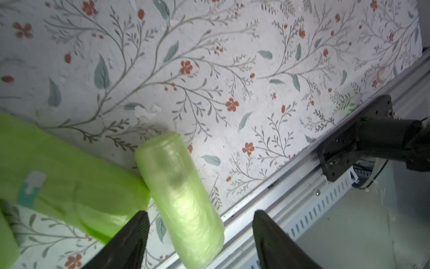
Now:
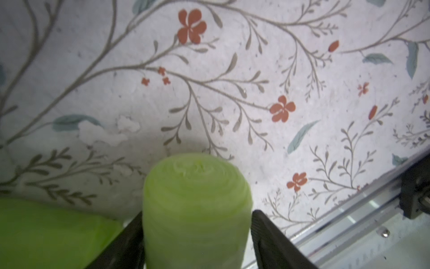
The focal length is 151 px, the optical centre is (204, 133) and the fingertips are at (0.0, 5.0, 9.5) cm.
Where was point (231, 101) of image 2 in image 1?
[205, 99]
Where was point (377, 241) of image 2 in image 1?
[316, 201]
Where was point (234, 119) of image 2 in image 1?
[208, 108]
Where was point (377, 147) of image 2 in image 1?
[293, 129]
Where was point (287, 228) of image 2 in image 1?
[248, 183]
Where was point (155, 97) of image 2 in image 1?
[170, 96]
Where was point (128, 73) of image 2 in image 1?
[159, 85]
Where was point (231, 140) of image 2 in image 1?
[207, 120]
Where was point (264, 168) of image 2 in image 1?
[227, 137]
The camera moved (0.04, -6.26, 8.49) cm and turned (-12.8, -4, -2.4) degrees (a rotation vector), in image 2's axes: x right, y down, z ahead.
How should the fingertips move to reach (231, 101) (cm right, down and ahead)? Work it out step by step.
In image 1: (205, 99)
Lens distortion: small, but non-square pixels can throw off triangulation
Depth by eye ≈ 9.2 cm
Right of the camera ≈ 1.6 cm
Down from the camera ≈ -1.8 cm
From the fingertips = (right, down, depth) - fingertips = (1.6, -1.8, 9.2) - (0.0, 5.0, 9.5) = (1.6, -6.8, -0.3) cm
Between the fingers? no
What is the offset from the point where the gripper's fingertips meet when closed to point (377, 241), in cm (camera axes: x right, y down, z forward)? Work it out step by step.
In image 1: (316, 201)
Lens distortion: small
Without the rotation = (316, 201) rotated by (12.8, 4, 2.4) degrees = (322, 171)
Parallax in y = 171 - 241 = -70 px
Pixels from centre = 171 - 133 = 38 px
Depth = (focal length × move down - pixels from centre × move ahead) / parallax = (151 × (-6.26) - 38 × 8.49) / (-70) = (-945.26 - 322.62) / (-70) = -1267.88 / (-70) = 18.1 cm
Right of the camera ≈ 20.9 cm
Down from the camera ≈ 12.2 cm
From the fingertips = (right, down, depth) - fingertips = (20.9, 12.2, 18.1) - (0.0, 5.0, 9.5) = (20.9, 7.2, 8.6) cm
Between the fingers? no
